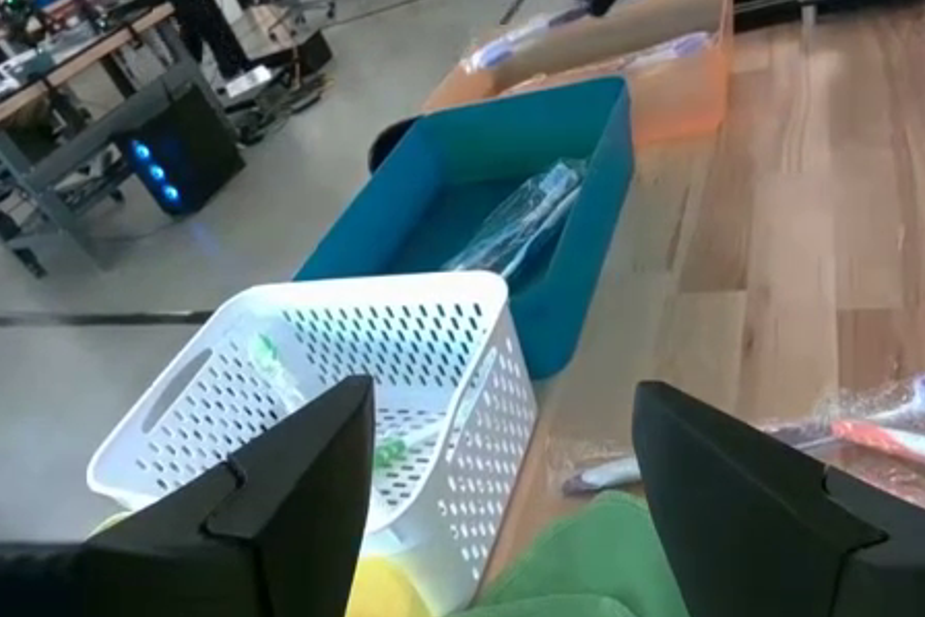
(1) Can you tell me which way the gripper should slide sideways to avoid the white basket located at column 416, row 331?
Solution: right
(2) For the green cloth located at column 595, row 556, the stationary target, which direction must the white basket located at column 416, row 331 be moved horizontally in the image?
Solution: right
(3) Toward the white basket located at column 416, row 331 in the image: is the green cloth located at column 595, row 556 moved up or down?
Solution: up
